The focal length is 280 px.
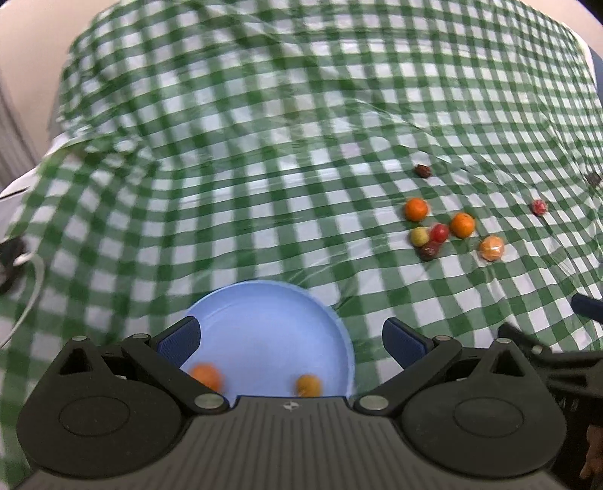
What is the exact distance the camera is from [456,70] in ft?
1.517

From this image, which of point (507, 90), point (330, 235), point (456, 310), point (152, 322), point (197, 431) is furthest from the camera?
point (507, 90)

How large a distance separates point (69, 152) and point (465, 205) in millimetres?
650

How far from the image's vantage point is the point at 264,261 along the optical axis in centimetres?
37.3

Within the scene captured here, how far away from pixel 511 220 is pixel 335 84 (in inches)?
16.18

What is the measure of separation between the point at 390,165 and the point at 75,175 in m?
0.537

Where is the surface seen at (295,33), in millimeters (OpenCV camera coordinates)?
(5, -411, 414)

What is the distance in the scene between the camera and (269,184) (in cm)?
47.1

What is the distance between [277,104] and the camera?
1.578ft

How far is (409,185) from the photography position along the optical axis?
17.25 inches

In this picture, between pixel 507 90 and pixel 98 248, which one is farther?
pixel 507 90

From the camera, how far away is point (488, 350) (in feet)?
0.249

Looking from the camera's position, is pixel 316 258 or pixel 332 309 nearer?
pixel 332 309

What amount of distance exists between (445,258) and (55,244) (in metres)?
0.514

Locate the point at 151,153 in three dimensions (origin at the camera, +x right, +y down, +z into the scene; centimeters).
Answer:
(-27.5, -18.8, 47.2)

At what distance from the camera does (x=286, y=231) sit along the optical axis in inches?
15.80

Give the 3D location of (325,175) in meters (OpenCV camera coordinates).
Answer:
(0.057, -0.130, 0.470)

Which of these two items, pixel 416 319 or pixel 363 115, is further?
pixel 363 115

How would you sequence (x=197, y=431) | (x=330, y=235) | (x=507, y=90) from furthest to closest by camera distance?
(x=507, y=90) > (x=330, y=235) > (x=197, y=431)

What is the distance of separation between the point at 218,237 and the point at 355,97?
0.378m

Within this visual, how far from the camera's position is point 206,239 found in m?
0.404

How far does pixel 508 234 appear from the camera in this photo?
349mm

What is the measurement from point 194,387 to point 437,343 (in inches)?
3.40
